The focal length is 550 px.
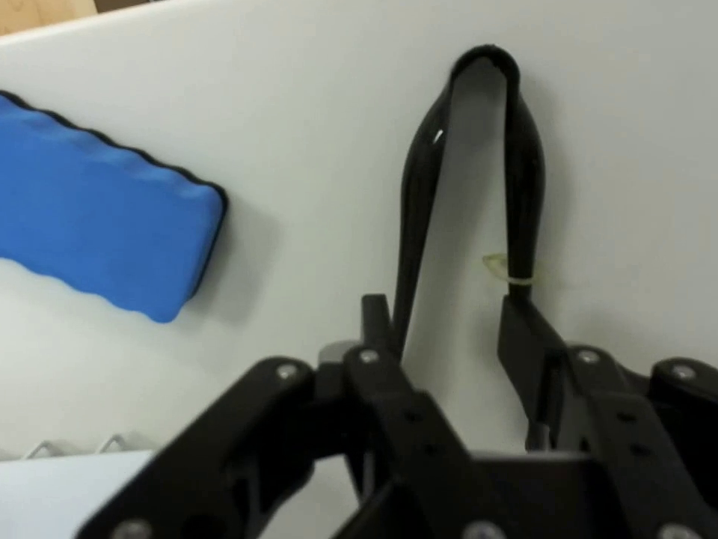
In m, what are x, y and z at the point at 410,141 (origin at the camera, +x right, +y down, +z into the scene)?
(0.018, -0.044, 0.191)

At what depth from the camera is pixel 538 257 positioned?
0.205m

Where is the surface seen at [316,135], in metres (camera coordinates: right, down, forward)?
(-0.015, -0.047, 0.192)

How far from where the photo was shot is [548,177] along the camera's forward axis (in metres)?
0.193

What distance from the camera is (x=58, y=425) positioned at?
249 mm

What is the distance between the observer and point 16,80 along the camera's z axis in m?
0.189

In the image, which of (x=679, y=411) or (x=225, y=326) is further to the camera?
(x=225, y=326)

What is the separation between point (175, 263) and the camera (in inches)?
7.55

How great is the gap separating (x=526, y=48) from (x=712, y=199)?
3.31 inches

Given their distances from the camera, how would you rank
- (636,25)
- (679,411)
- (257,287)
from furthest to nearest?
(257,287) → (636,25) → (679,411)

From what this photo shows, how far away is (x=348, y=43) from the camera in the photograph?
0.180m

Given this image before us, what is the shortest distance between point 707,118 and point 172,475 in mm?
192

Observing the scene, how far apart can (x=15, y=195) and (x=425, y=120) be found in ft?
0.465

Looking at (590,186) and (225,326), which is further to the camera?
(225,326)

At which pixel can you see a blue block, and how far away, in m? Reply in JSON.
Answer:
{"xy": [59, 195], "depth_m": 0.185}

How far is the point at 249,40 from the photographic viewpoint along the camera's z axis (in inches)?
7.11

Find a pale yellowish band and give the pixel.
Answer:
(519, 280)

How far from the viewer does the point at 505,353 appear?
167 mm
